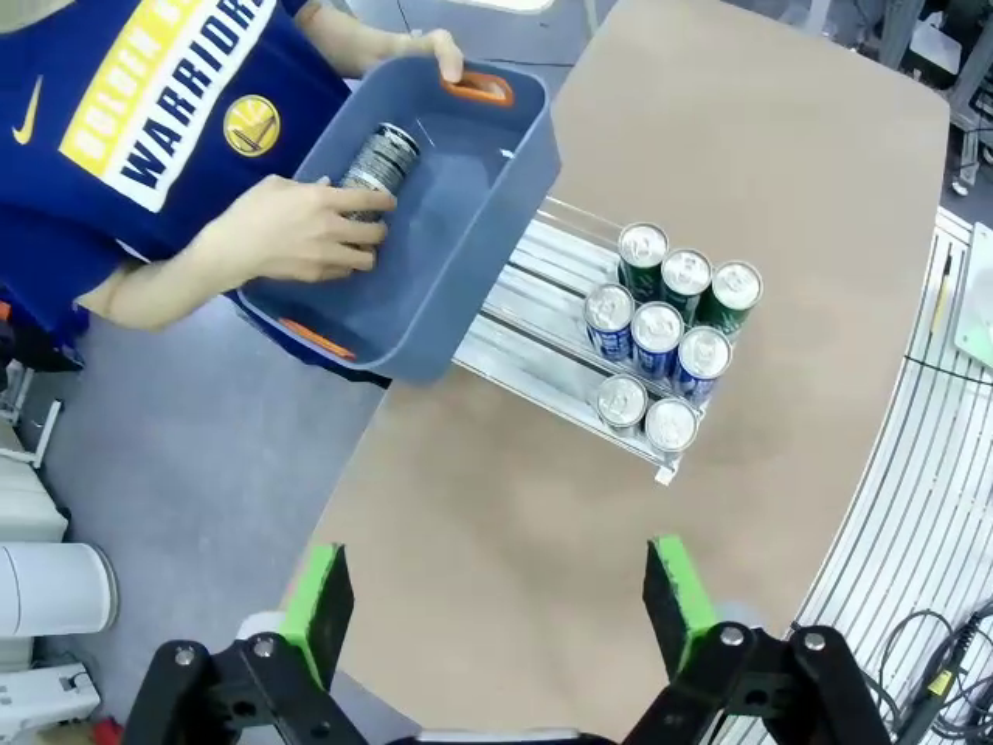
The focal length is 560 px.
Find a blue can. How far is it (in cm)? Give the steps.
Location: (705, 348)
Opposite edges: (678, 350), (721, 376)
Size in pixels = √((721 - 678)² + (376 - 350)²) = 50 px
Real size ≈ 4.8 cm
Distance from the camera = focal length · real size / size in pixels = 560 · 4.8 / 50 = 53.8 cm
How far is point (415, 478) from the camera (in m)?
0.711
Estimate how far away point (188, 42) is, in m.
0.379
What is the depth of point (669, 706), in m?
0.080
